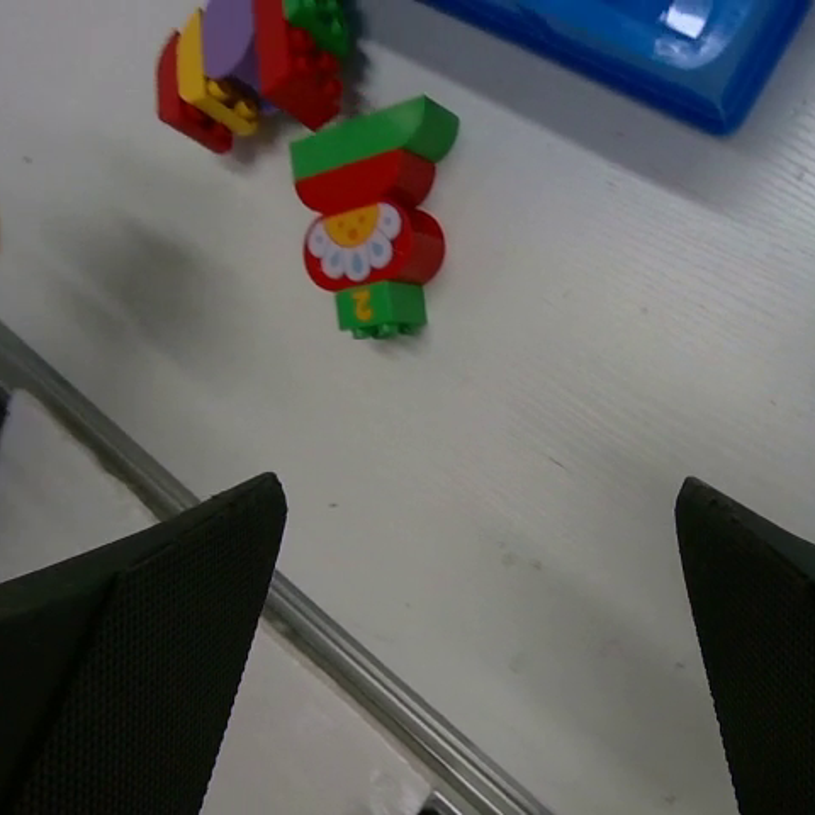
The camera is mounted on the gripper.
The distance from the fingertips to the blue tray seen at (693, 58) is 155 millimetres.
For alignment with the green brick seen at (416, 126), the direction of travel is left.
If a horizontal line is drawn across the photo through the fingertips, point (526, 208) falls above it.
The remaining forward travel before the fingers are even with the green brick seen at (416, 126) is 205 millimetres.
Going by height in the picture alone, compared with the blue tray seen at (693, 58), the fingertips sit lower.
